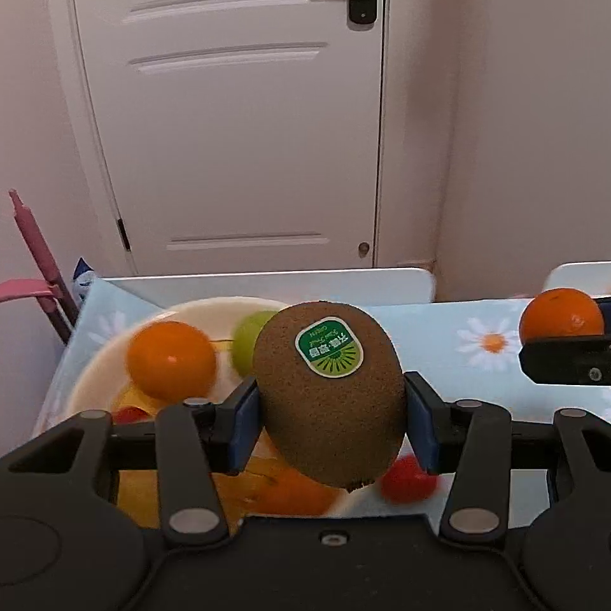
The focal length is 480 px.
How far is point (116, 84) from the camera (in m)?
1.05
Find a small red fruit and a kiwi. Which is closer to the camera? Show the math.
Small red fruit: pixel (405, 483), depth ≈ 24.8 cm
Kiwi: pixel (335, 406), depth ≈ 12.8 cm
Compare the depths: 12.8 < 24.8
Closer: kiwi
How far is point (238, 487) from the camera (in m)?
0.22
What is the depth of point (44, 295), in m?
0.47
